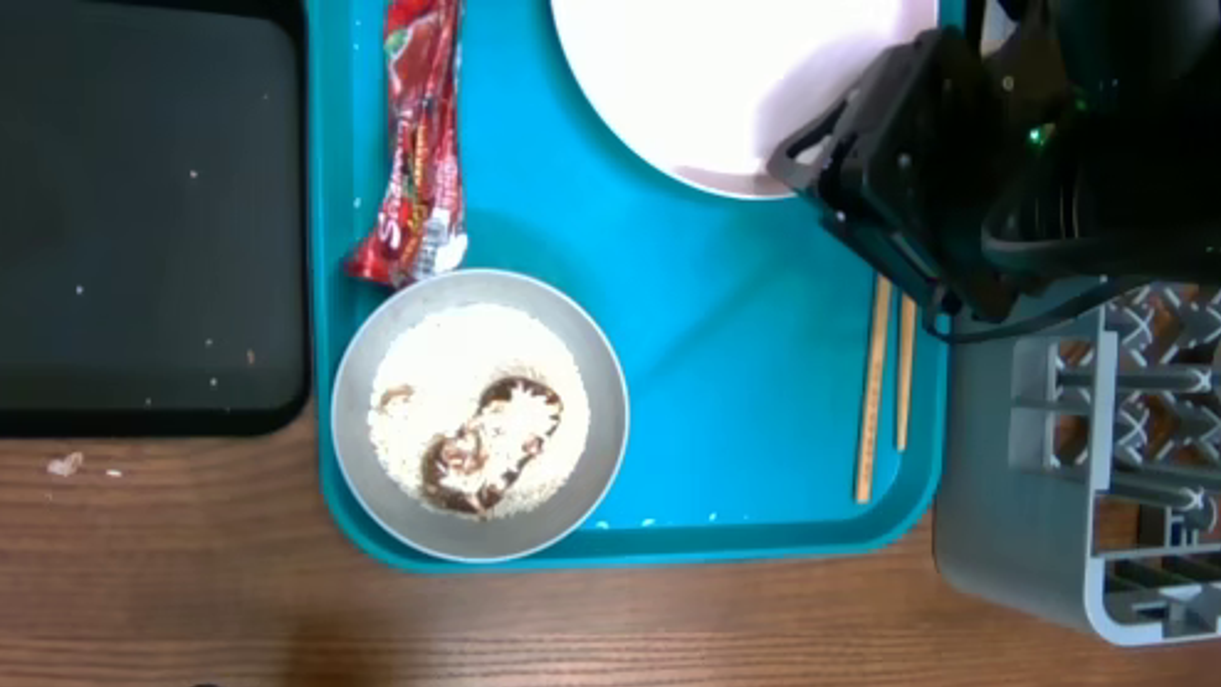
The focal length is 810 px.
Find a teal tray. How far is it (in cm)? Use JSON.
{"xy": [720, 287], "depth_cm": 39.1}
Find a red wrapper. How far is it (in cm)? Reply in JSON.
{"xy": [414, 248], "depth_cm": 32.4}
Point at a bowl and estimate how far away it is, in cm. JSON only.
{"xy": [458, 539], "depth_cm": 34.0}
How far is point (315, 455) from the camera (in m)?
0.358
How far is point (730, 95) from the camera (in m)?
0.379
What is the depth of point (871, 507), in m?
0.417
